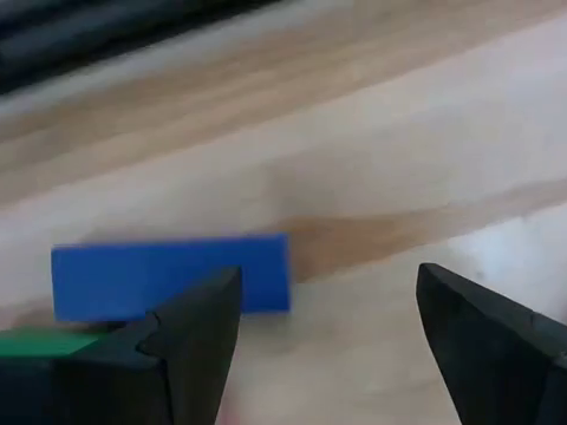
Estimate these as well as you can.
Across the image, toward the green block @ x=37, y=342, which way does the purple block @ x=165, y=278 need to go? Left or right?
Left.
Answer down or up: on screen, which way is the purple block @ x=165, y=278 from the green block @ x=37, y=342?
Up.
